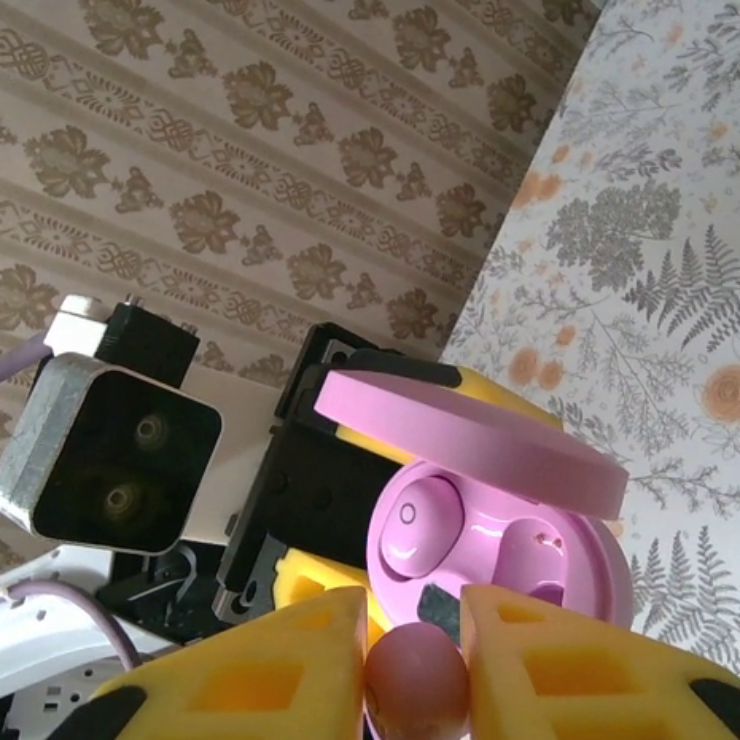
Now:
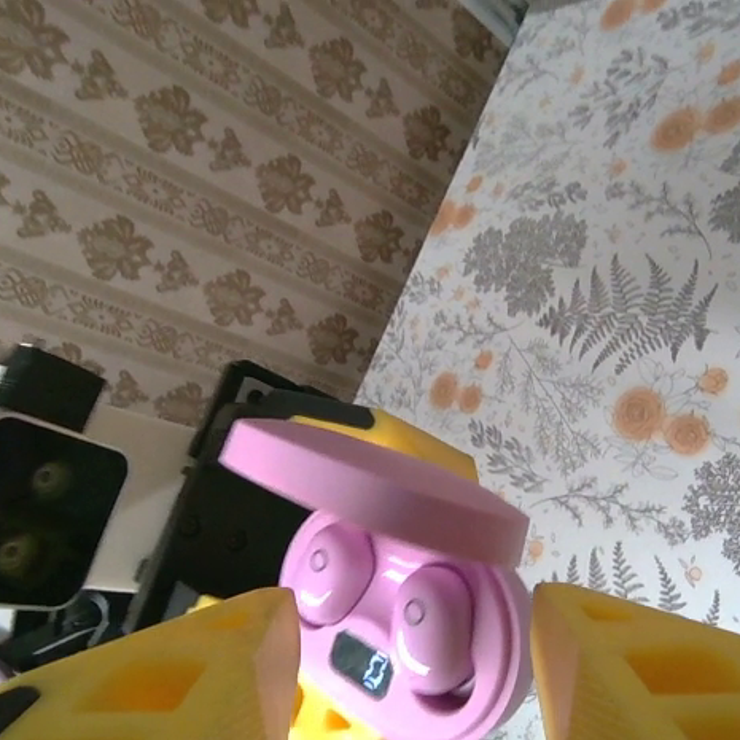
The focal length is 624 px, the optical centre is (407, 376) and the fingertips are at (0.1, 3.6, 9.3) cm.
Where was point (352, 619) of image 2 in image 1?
[440, 572]
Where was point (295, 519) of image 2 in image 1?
[374, 477]
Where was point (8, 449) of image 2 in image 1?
[112, 402]
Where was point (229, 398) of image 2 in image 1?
[315, 359]
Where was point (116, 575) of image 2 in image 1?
[210, 527]
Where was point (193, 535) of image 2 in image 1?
[281, 491]
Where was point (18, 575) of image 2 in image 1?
[120, 523]
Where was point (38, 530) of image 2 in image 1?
[139, 483]
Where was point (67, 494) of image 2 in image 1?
[165, 447]
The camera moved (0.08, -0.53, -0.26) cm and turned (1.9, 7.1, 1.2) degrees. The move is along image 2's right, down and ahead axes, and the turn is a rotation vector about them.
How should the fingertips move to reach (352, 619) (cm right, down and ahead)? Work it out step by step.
In image 1: (440, 572)
Lens distortion: small
Corrected for the turn = (440, 572) rotated by (-1.9, -7.1, -1.2) degrees = (367, 595)
Shift in y = 595 - 619 = -24 px
Pixels from centre = 595 - 376 = 219 px
Depth = (focal length * move down - pixels from centre * move ahead) / shift = (624 * (-0.53) - 219 * (-0.26)) / (-24) = (-330.72 - (-56.94)) / (-24) = -273.78 / (-24) = 11.4 cm
Right of the camera = (x - centre x) * depth / focal length = (352 - 407) * 11.4 / 624 = -1.0 cm
Down from the camera = (y - centre y) * depth / focal length = (619 - 376) * 11.4 / 624 = 4.4 cm
Offset = (right, down, depth) - fingertips = (-1.0, 4.4, 11.4) - (0.1, 3.6, 9.3) = (-1.1, 0.8, 2.1) cm
Would the fingertips close on that exact spot? no
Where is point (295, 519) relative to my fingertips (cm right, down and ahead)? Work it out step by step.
In image 1: (374, 477)
Lens distortion: small, but there's too little parallax to triangulate reliably
Depth by eye: about 18.2 cm
Right of the camera = (x - centre x) * depth / focal length = (295 - 407) * 18.2 / 624 = -3.3 cm
Down from the camera = (y - centre y) * depth / focal length = (519 - 376) * 18.2 / 624 = 4.2 cm
Offset = (right, down, depth) - fingertips = (-3.3, 4.2, 18.2) - (0.1, 3.6, 9.3) = (-3.4, 0.6, 8.9) cm
Would the fingertips close on that exact spot? no
